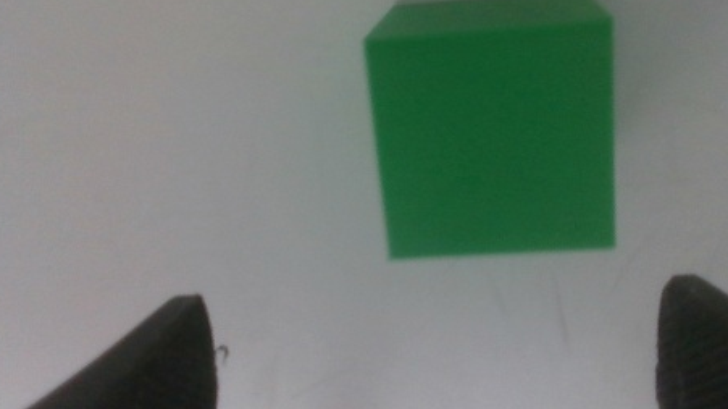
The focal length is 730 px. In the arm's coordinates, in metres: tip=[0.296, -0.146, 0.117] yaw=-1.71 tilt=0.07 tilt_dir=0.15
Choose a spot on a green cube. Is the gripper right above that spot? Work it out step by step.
Green cube: at (494, 122)
Going straight down, the gripper lands at: (440, 258)
Offset right in the image ≈ 0.011 m
Offset up in the image ≈ 0.029 m
Image right, in the arm's axes = (cos(yaw), sin(yaw)) = (cos(-1.71), sin(-1.71)) = (-0.139, -0.990)
Image up, in the arm's axes = (-sin(yaw), cos(yaw)) = (0.990, -0.139)
Move = offset right × image right + offset up × image up = 0.011 × (-0.139, -0.990) + 0.029 × (0.990, -0.139) = (0.027, -0.015) m
Goal = tip + move = (0.296, -0.146) + (0.027, -0.015) = (0.323, -0.161) m
Distance to move = √(0.027² + (-0.015)²) = 0.031 m
Lined up (within 0.02 m)? 0.031 ≥ 0.02, so no
